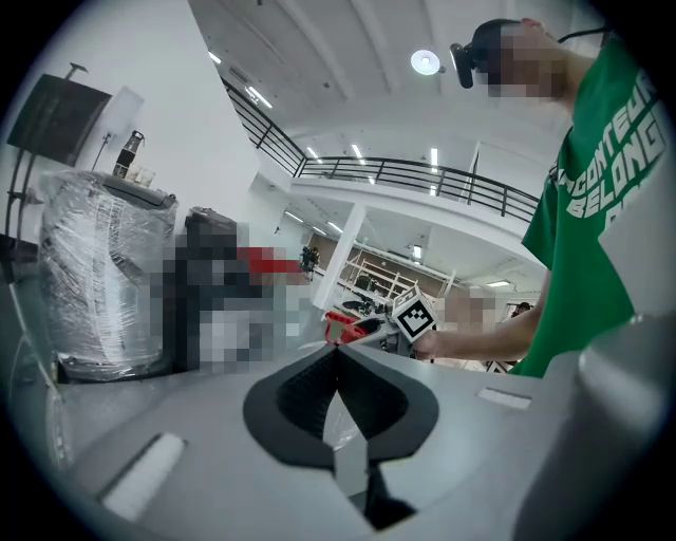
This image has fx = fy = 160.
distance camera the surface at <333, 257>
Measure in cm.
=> 315cm
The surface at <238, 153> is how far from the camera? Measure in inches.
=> 64in
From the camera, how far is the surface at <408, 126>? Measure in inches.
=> 137in
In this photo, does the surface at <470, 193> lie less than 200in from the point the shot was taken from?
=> Yep
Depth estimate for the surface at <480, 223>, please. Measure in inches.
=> 78in
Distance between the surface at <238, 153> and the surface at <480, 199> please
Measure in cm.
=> 397cm
